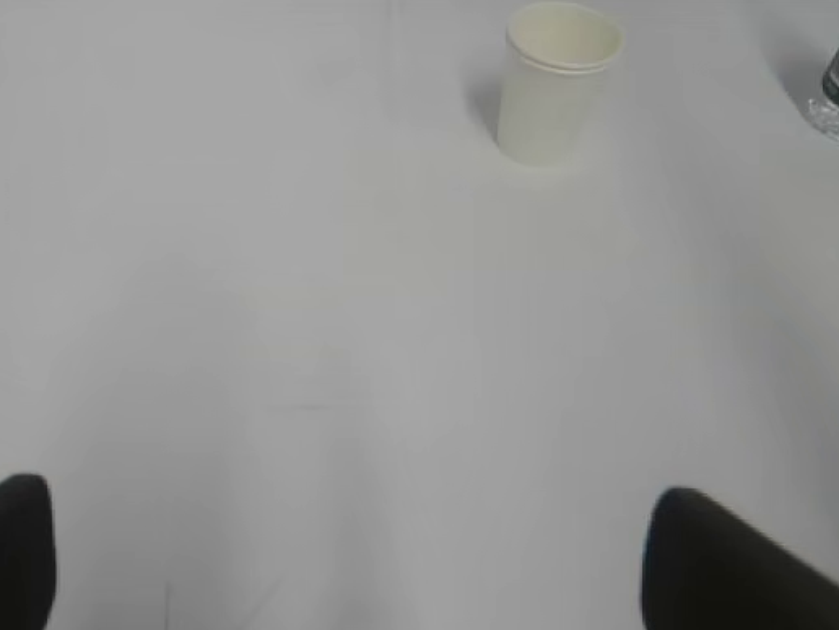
To nest the bottle at (836, 113) onto the cup, which horizontal direction must the bottle at (836, 113) move as the camera sees it: right or left? -> Left.
Which way does the bottle at (836, 113) slide in the picture if it's pulled toward the cup, right or left? -> Left.
